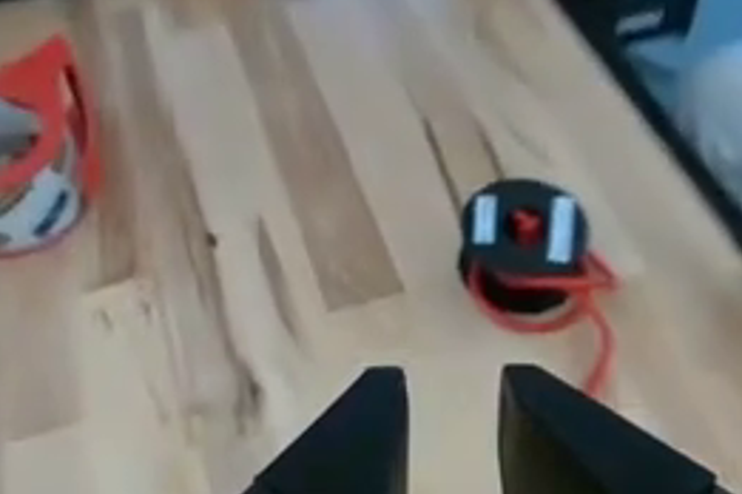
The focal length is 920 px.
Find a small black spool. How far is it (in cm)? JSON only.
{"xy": [524, 217], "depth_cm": 48.9}
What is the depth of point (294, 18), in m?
0.665
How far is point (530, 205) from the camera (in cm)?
49.1
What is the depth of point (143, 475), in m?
0.438
